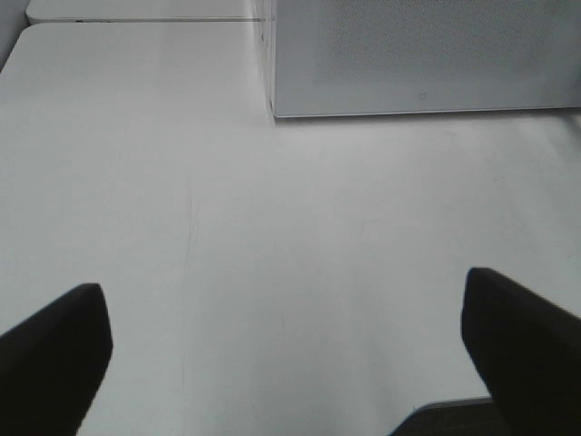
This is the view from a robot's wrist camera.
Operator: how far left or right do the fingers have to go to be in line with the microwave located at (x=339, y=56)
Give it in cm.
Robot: 5.9cm to the right
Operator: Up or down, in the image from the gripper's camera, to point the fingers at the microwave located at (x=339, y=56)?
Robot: Up
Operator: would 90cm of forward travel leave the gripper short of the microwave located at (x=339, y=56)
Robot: No
